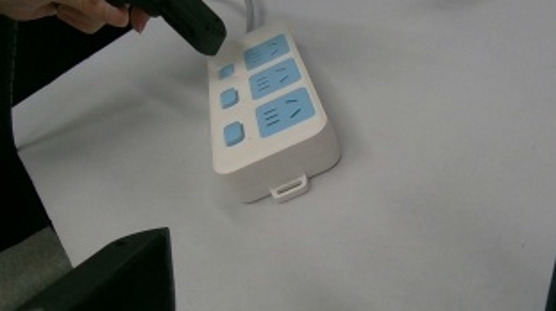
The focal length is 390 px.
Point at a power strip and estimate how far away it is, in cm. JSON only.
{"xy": [276, 147], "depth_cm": 21.0}
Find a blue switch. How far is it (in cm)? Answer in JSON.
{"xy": [235, 129], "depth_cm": 23.1}
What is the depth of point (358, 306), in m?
0.172
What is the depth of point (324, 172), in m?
0.229
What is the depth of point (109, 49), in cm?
50.8
